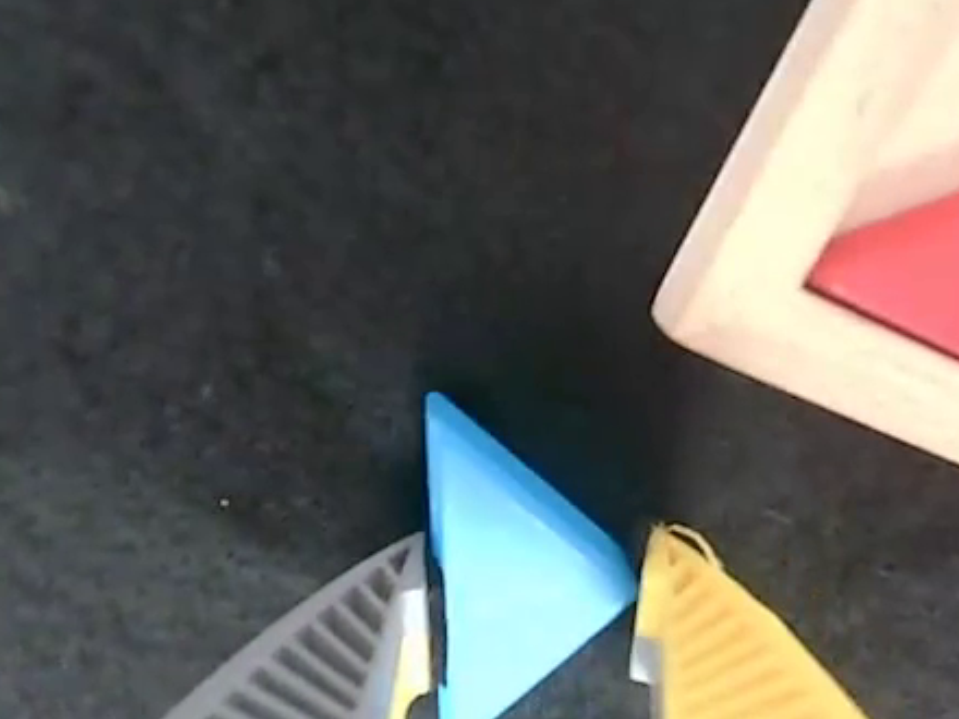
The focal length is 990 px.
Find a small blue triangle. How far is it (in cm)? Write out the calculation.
Location: (535, 578)
Edges: (443, 574), (628, 565)
Span in pixels = √((628 - 443)² + (574 - 565)²) = 185 px
Actual span ≈ 2.1 cm
Distance = focal length × actual span / span in pixels = 990 × 2.1 / 185 = 11.2 cm
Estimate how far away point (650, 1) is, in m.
0.089
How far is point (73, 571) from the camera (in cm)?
10.9
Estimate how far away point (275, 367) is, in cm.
10.1
